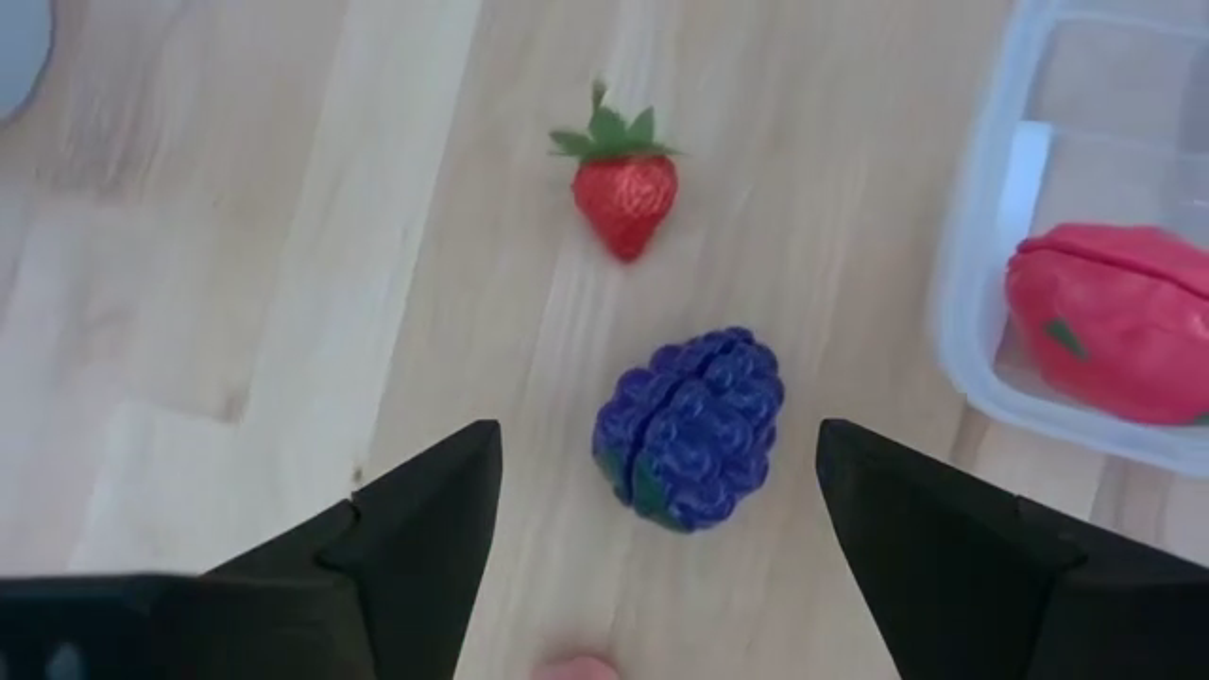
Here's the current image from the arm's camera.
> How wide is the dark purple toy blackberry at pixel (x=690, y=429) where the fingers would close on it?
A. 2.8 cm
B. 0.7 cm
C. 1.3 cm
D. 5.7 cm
D
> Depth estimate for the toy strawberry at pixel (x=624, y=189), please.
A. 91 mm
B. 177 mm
B
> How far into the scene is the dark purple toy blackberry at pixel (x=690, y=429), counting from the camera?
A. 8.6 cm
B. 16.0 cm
B
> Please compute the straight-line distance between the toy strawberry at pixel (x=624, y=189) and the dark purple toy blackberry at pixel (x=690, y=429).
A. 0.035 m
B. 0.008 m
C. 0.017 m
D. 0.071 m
D
